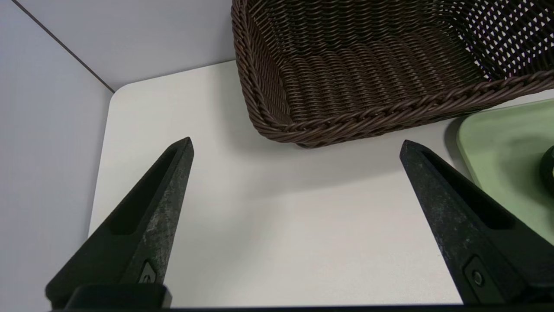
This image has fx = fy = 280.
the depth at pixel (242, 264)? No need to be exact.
283 mm

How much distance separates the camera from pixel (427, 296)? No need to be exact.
245 mm

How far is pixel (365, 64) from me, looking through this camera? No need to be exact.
352 mm

